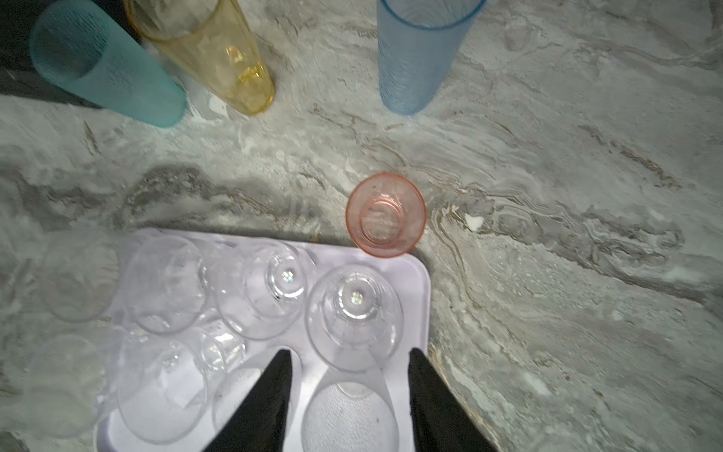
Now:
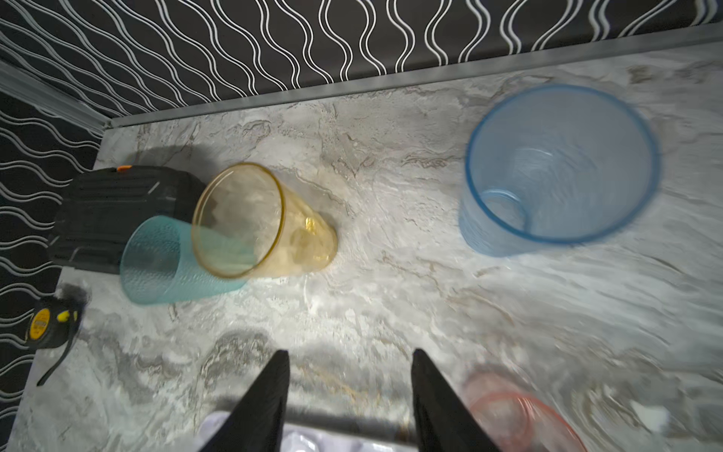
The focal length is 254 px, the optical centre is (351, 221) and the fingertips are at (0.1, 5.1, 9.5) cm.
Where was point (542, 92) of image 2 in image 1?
out of view
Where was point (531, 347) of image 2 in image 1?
[414, 181]
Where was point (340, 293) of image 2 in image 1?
[273, 136]
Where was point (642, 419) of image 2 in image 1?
[468, 224]
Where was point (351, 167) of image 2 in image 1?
[294, 24]
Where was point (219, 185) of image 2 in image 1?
out of view
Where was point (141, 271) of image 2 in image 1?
[58, 62]
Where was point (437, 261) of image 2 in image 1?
[358, 115]
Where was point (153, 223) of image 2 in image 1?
[71, 6]
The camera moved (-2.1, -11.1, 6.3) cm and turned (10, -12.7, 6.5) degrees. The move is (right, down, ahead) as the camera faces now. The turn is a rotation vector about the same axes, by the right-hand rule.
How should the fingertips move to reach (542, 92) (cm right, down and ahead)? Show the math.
Match in image 1: out of view, so can't triangulate
Estimated depth ≈ 14.1 cm
Right of the camera ≈ 10.7 cm
Down from the camera ≈ -6.7 cm
From the fingertips = (right, down, depth) - fingertips = (10.7, -6.7, 14.1) - (0.1, 5.1, 9.5) = (10.6, -11.8, 4.6) cm
If I closed now, would that point be between the fingertips? no
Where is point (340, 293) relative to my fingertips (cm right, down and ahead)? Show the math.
Match in image 1: (273, 136)
Lens distortion: small, but non-square pixels can throw off triangulation
Estimated depth ≈ 29.1 cm
Right of the camera ≈ -1.2 cm
Down from the camera ≈ 7.7 cm
From the fingertips = (right, down, depth) - fingertips = (-1.2, 7.7, 29.1) - (0.1, 5.1, 9.5) = (-1.3, 2.6, 19.6) cm
If I closed now, would that point be between the fingertips? no
